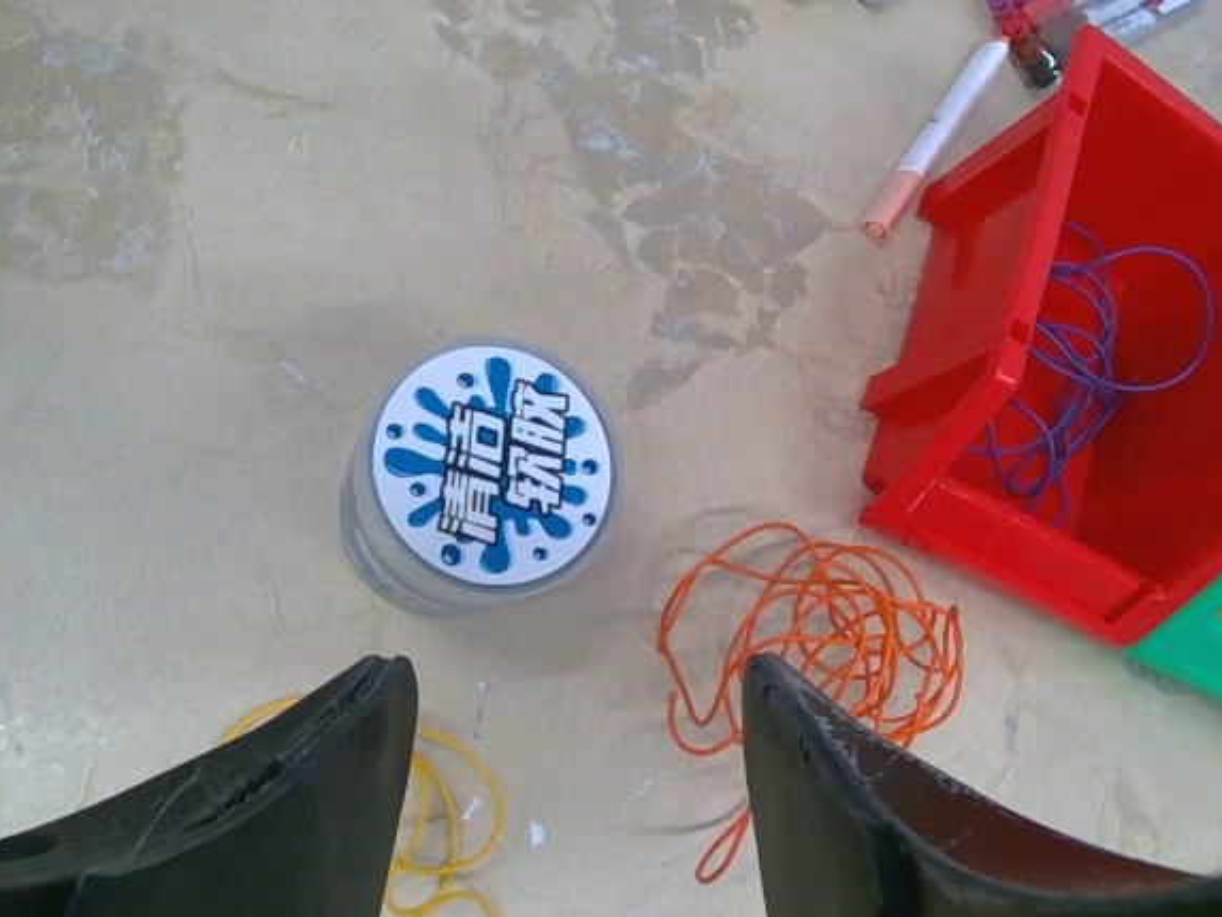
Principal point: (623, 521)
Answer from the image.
1. Estimate the offset from the camera to the round printed lid in millimeters, expressed along x forward, y right, z up.
(219, -31, 11)
